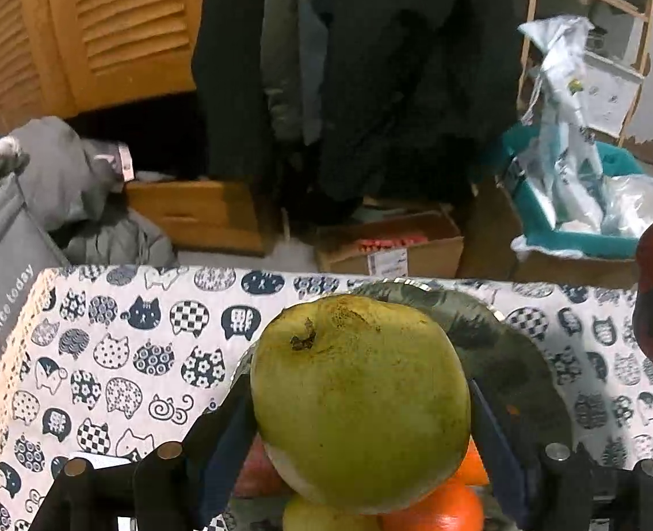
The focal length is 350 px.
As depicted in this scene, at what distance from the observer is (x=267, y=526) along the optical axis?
194 mm

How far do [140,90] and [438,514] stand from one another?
28.51 inches

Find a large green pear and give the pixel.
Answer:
(361, 399)

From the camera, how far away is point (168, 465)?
6.6 cm

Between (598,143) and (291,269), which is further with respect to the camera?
(291,269)

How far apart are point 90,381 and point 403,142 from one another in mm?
539

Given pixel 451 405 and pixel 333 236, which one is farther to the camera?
pixel 333 236

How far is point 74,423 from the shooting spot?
9.72 inches

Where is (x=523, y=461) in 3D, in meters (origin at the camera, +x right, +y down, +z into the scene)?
(0.045, 0.045, 0.063)

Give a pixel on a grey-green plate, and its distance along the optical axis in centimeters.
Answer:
[514, 359], 23.8 centimeters

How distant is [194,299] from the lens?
317mm

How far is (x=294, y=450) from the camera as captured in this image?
0.081 meters

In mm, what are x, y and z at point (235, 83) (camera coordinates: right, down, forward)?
(-131, -254, 437)

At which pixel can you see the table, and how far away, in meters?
(122,359), 0.284 meters

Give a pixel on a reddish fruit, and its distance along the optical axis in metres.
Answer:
(255, 477), 0.169 metres

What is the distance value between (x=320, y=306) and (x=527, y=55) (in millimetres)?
691

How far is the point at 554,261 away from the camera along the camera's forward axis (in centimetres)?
43.2

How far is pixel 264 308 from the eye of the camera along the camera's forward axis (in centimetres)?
30.7

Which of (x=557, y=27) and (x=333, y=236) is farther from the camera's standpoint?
(x=333, y=236)

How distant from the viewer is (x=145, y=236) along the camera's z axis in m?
0.745

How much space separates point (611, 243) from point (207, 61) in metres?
0.638
